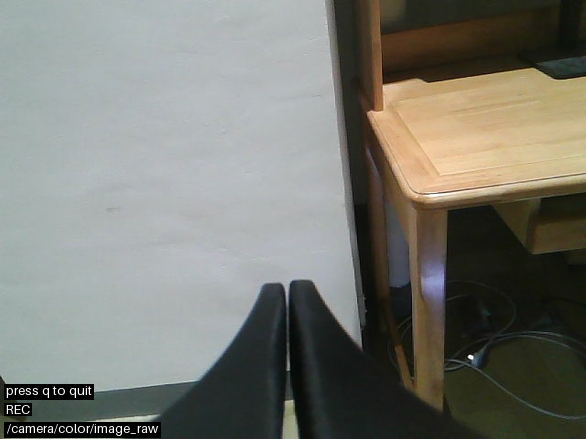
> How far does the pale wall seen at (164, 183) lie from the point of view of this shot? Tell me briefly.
Looking through the camera, the pale wall seen at (164, 183) is about 857 mm away.
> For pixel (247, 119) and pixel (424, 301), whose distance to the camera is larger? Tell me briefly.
Comparing pixel (247, 119) with pixel (424, 301), the object at greater depth is pixel (247, 119).
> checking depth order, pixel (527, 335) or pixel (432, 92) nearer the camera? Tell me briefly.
Of pixel (432, 92) and pixel (527, 335), the one nearer the lens is pixel (432, 92).
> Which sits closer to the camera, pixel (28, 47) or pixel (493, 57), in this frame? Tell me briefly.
Between pixel (28, 47) and pixel (493, 57), the lens is nearest to pixel (28, 47).
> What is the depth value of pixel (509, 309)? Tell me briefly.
The estimated depth of pixel (509, 309) from the camera is 1324 mm.
